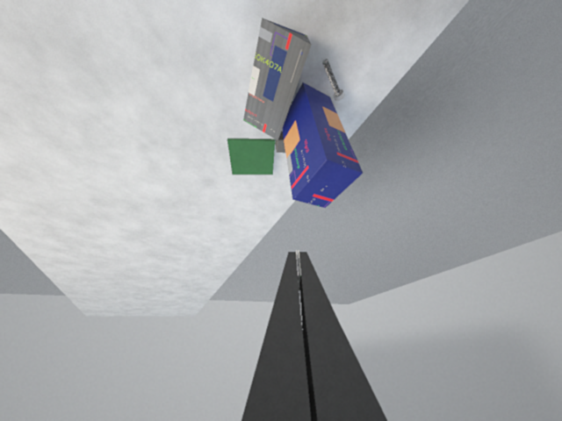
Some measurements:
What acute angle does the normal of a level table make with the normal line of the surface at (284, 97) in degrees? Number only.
31
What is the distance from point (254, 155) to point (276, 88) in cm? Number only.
13.0
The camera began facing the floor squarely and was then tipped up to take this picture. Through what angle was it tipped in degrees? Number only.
55
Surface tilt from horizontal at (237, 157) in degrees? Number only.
0
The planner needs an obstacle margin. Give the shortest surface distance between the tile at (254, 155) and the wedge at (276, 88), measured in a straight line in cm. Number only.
2.1
